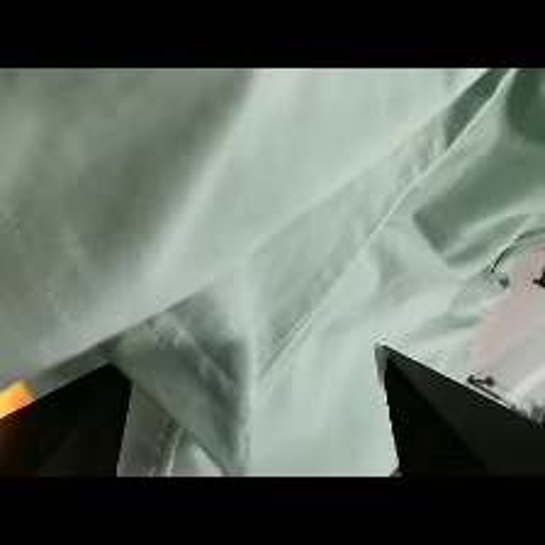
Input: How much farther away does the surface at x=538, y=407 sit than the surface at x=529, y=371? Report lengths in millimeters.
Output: Close to 152 mm.
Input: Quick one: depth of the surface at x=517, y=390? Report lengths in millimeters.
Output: Its depth is about 711 mm.
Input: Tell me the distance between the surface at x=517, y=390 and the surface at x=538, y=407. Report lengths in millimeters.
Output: I get 213 mm.
